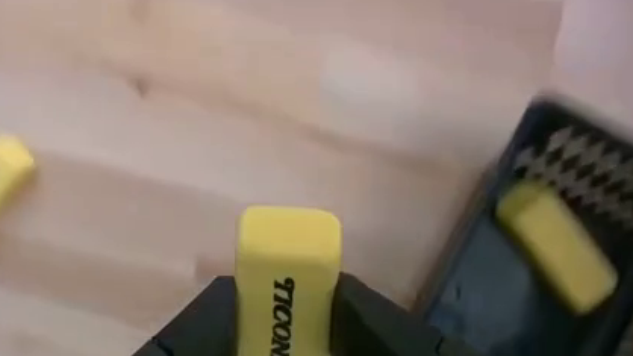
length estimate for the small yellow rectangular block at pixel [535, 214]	6.4 centimetres.
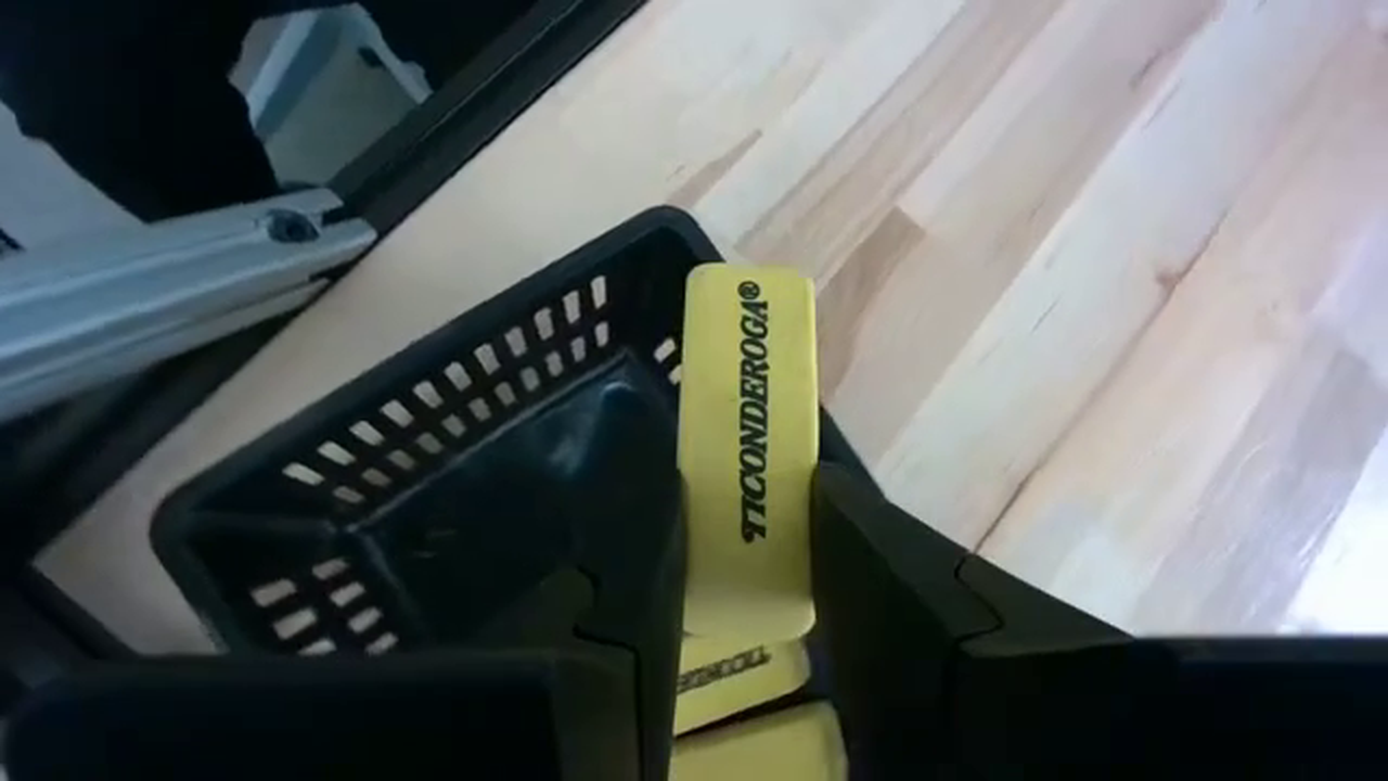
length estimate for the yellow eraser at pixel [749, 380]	5.8 centimetres.
